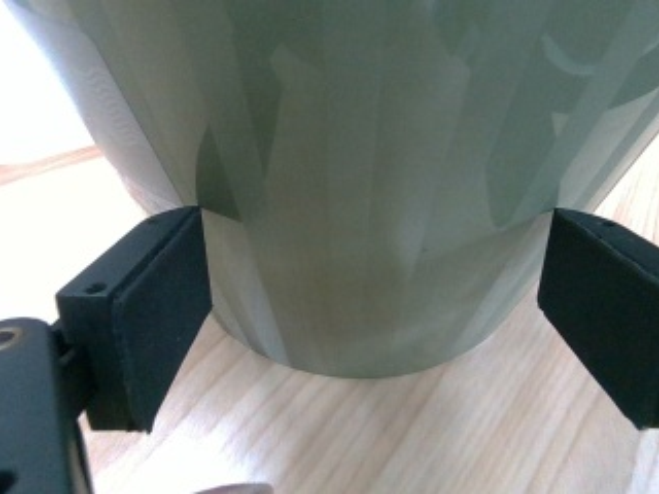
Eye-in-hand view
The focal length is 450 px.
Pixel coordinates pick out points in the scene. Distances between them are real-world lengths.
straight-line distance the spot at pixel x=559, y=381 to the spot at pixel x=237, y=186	0.141m
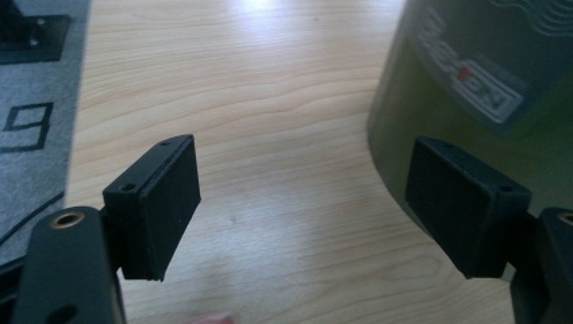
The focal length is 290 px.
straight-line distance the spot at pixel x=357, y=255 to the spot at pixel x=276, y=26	0.193m
